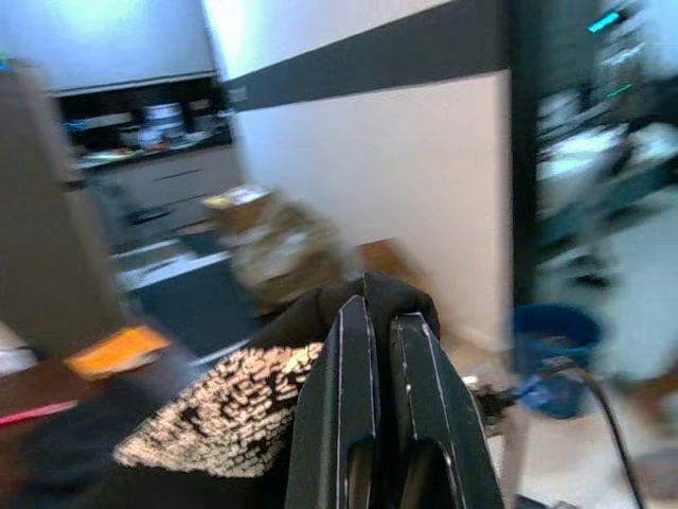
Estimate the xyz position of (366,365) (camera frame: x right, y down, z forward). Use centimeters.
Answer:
(0.5, 2.0, 7.9)

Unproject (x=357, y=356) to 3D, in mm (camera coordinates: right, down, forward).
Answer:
(3, 19, 81)

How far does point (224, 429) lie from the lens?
11.3cm

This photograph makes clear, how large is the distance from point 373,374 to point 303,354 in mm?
38

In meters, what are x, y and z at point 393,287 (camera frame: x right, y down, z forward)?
(0.013, 0.008, 0.107)

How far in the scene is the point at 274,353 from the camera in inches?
4.45

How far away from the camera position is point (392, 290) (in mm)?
106

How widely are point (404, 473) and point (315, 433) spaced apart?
0.015m

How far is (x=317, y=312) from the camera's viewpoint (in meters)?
0.115

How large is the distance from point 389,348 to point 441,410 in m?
0.019

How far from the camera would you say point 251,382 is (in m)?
0.115

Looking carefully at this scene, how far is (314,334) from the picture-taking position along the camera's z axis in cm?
11.4

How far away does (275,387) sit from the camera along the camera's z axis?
112 mm

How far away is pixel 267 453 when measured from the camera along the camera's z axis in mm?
109

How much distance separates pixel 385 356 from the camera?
0.284ft
